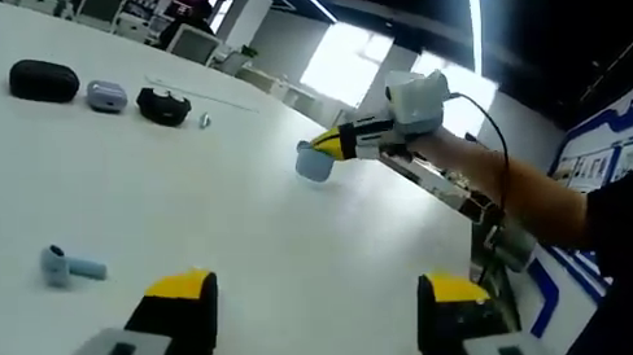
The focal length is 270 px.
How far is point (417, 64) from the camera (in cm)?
479.3
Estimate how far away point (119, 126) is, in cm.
22.2
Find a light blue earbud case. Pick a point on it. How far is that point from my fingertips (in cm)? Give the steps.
Where the fingertips would meet: pixel (311, 253), depth ~ 12.4 cm
Light blue earbud case: pixel (313, 162), depth ~ 35.8 cm
Forward = object depth - fingertip depth = 35.8 - 12.4 = 23.4 cm
Right of the fingertips ~ -0.2 cm
Down from the fingertips ~ -3.2 cm
Straight-line distance = sqrt(forward**2 + right**2 + down**2) = sqrt(23.4**2 + (-0.2)**2 + (-3.2)**2) = 23.6 cm
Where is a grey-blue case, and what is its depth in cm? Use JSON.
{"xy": [107, 95], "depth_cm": 22.3}
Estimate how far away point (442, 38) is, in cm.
413.7
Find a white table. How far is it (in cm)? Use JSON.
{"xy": [270, 248], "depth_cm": 18.7}
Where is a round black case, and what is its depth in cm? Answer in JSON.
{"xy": [162, 105], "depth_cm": 28.0}
